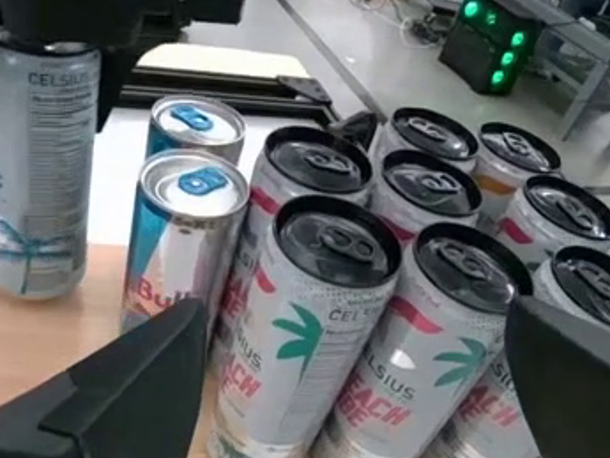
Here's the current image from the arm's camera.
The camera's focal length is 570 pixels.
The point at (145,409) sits 7 centimeters from the camera.
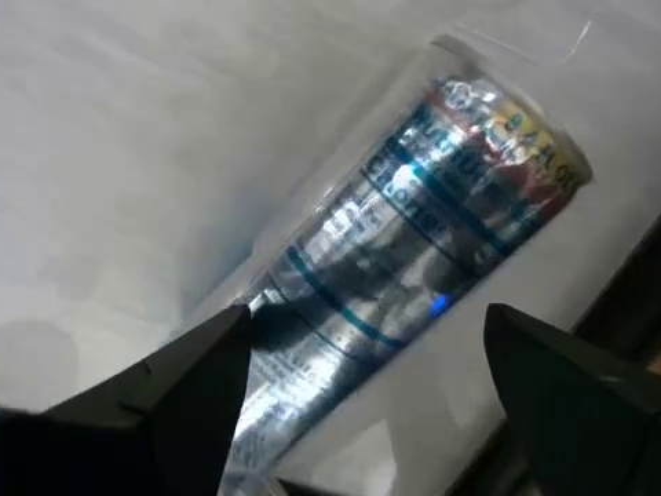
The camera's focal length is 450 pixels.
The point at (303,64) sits 13 centimeters from the camera.
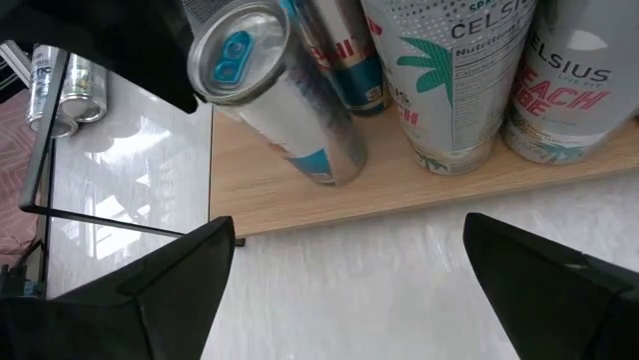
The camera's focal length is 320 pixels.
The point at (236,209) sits 28 centimeters from the camera.
